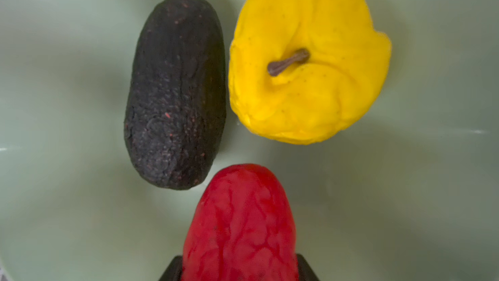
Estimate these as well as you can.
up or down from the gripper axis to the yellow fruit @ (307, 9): up
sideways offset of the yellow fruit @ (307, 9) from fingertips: 0.026 metres right
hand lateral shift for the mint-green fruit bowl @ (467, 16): 0.088 metres right
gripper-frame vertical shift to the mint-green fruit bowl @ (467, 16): 0.087 metres up
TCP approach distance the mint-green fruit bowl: 0.033 metres
